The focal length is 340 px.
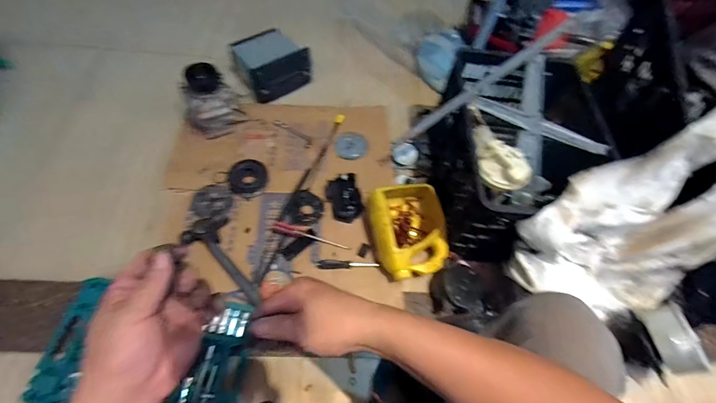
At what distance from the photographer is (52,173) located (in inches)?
45.08

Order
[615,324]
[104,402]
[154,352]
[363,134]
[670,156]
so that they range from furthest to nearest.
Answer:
[363,134] > [615,324] > [670,156] > [154,352] > [104,402]

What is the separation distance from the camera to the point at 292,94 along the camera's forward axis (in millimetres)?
1175

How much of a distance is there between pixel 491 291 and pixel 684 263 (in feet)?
1.530

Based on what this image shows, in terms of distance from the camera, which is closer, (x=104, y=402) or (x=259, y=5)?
(x=104, y=402)

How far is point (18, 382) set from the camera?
0.752 meters

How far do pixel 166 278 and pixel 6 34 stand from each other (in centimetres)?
136.5

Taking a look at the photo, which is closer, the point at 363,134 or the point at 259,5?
the point at 363,134

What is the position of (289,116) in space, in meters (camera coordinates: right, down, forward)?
(-0.222, -0.277, 1.110)

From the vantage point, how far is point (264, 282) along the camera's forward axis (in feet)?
2.672

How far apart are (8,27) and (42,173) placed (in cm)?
45.7

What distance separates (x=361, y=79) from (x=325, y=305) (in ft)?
3.578

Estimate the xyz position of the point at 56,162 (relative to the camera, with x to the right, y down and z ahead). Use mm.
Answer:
(-1022, -132, 1156)

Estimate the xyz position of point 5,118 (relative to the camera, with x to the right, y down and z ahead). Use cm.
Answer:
(-113.5, -26.8, 110.0)

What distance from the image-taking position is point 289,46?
1.106 metres

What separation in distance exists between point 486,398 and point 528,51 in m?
0.713

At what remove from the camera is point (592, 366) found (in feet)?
1.159

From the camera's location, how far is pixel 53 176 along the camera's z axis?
1.150 m

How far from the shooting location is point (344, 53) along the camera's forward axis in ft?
4.253

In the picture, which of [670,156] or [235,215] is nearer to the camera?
[670,156]

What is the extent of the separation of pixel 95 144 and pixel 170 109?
0.987 feet

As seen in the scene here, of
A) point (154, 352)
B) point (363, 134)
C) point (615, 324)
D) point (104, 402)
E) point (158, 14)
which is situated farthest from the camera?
point (158, 14)

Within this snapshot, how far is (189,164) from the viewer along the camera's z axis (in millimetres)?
1016
